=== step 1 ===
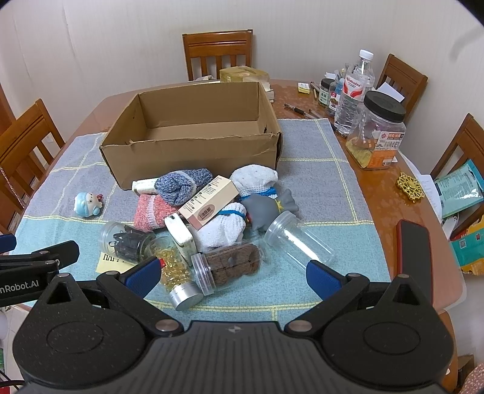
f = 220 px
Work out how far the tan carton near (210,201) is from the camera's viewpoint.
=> 11.3 in
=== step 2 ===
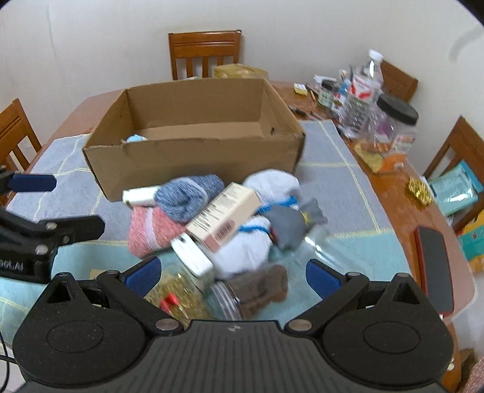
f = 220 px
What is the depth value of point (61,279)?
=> 2.7 in
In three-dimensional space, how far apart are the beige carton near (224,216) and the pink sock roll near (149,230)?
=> 3.7 in
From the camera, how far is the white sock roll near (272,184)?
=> 11.3 in
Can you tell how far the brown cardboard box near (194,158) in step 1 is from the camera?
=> 13.1 in
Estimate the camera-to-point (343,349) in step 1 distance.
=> 1.7 in
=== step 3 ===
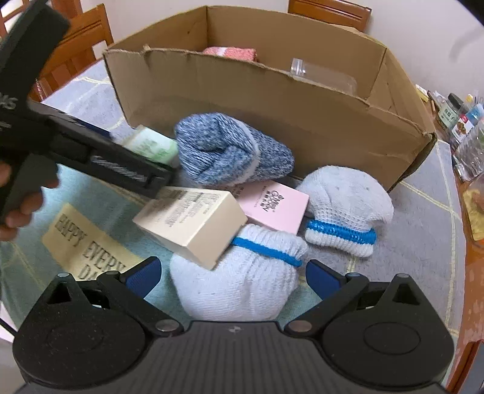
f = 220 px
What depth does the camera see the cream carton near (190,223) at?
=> 4.7 in
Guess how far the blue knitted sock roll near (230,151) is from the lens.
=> 5.0 in
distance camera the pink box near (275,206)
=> 6.2 in
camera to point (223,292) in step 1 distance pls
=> 10.9 in
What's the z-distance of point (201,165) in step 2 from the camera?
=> 10.9 in
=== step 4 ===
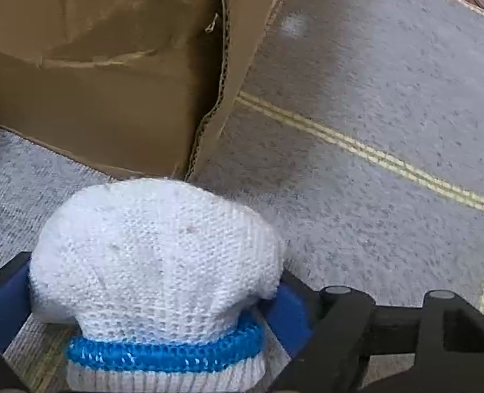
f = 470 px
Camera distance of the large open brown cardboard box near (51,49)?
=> 4.5 in
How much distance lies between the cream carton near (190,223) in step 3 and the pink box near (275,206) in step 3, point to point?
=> 2.6 in
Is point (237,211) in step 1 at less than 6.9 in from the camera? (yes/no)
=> no
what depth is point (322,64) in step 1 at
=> 43.0 in
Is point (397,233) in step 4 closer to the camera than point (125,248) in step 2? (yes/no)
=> yes
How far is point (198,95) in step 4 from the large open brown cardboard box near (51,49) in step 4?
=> 1.6 in
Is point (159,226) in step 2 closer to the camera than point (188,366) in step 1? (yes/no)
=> no
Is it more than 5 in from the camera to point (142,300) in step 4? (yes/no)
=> no
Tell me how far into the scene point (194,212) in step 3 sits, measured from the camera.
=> 5.0 in
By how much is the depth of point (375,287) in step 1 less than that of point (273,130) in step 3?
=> 3.2 in
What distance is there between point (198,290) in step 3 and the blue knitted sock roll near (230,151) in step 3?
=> 3.2 in
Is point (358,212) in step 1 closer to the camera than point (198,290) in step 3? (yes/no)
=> no
